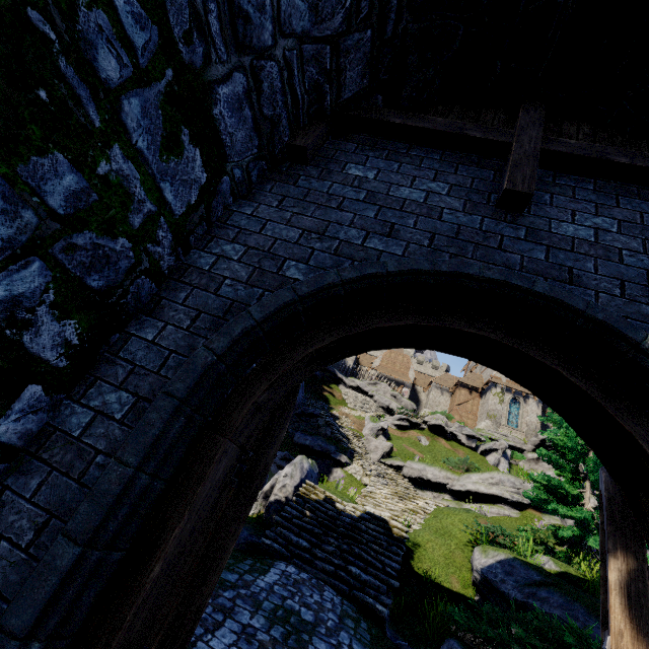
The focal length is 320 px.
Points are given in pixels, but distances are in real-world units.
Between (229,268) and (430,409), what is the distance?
47.5 meters

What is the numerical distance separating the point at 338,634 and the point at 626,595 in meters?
5.71

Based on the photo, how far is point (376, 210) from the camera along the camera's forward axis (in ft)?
10.0

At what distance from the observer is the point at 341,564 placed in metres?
8.79

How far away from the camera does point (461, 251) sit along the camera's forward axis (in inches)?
108

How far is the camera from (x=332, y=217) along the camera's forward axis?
3027mm

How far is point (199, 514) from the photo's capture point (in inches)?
78.6

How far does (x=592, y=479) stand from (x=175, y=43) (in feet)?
53.3

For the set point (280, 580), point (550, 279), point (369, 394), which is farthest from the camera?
point (369, 394)

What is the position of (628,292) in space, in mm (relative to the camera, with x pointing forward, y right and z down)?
(2479, 2320, -244)

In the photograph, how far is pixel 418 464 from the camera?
21406 mm

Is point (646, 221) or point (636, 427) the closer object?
point (636, 427)

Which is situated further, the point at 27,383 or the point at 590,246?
the point at 590,246

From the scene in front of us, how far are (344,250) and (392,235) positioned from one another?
468mm

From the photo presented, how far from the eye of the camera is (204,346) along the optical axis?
205 cm

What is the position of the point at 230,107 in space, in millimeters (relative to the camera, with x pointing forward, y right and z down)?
(2680, -775, -1788)

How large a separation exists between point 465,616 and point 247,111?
33.3 ft

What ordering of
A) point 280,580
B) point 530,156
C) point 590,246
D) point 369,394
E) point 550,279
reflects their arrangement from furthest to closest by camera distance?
point 369,394
point 280,580
point 530,156
point 590,246
point 550,279

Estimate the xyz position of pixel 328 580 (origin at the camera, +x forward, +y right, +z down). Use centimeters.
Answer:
(820, 9, 647)

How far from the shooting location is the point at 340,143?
3668mm

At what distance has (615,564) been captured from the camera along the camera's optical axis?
7.06 ft

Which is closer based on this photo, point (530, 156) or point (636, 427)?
point (636, 427)

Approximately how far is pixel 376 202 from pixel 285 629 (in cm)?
660
